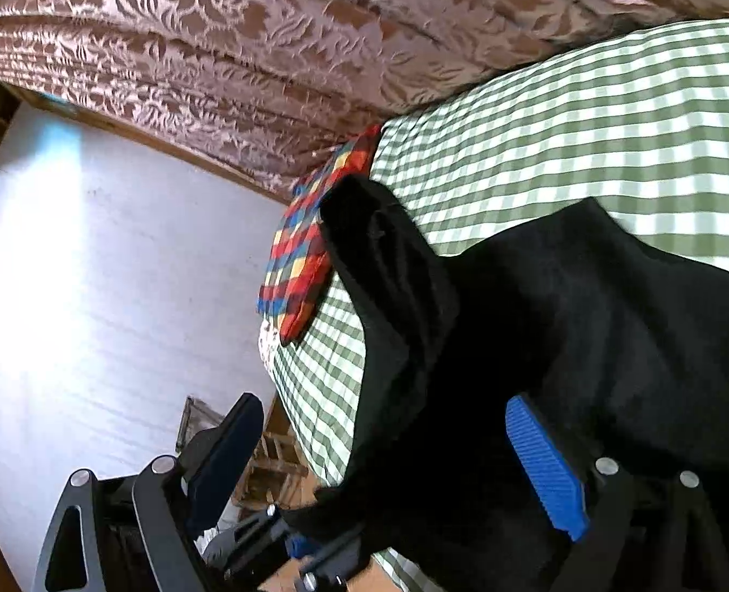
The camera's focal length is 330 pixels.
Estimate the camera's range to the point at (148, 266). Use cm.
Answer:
It's 147.9 cm away.
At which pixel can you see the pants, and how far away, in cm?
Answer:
(626, 353), 12.0 cm
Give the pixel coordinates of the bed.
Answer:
(626, 137)
